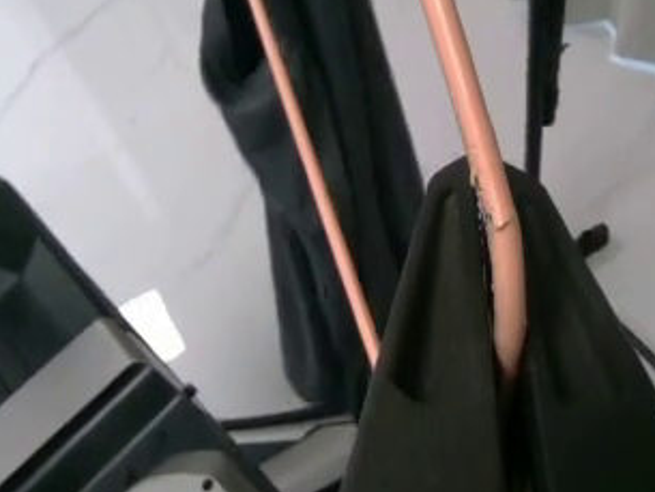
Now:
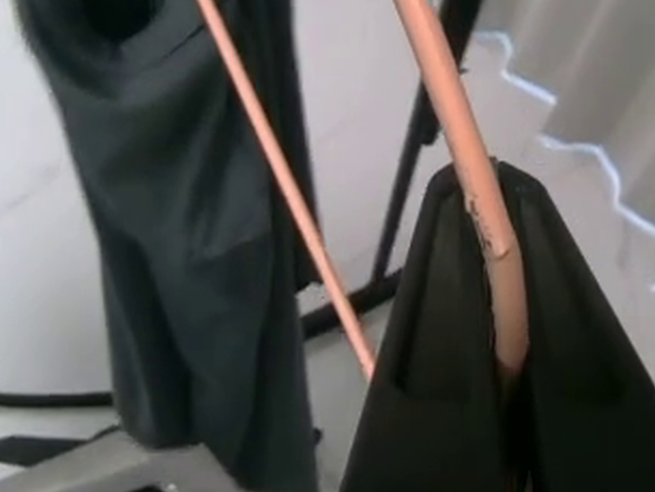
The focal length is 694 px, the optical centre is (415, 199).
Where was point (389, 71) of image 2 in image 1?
[502, 81]
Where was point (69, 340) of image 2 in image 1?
[265, 370]
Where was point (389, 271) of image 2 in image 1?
hidden
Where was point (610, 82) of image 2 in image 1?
out of view
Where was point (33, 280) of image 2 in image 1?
[227, 324]
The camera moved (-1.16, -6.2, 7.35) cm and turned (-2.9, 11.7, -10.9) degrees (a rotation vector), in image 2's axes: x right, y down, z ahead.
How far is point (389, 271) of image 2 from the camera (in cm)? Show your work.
Same point in image 1: hidden, so can't triangulate
Depth by eye: about 126.8 cm
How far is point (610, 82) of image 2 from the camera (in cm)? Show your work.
Same point in image 1: out of view, so can't triangulate
Depth by eye: about 139.4 cm
